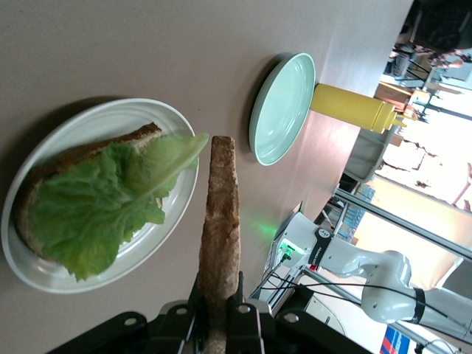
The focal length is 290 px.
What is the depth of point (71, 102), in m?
0.22
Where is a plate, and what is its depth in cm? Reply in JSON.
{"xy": [281, 108], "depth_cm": 52.7}
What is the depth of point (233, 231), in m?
0.13
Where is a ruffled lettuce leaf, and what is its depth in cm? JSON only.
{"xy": [89, 209], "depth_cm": 23.6}
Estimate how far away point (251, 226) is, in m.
0.68
